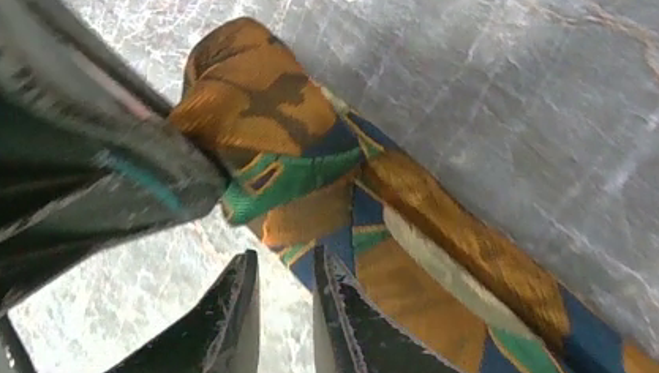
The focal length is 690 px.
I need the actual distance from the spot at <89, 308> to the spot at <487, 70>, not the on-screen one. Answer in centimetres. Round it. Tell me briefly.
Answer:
14 centimeters
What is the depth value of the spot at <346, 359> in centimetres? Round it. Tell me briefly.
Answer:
Roughly 9 centimeters.
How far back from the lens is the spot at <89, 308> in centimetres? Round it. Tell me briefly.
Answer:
It's about 22 centimeters away.
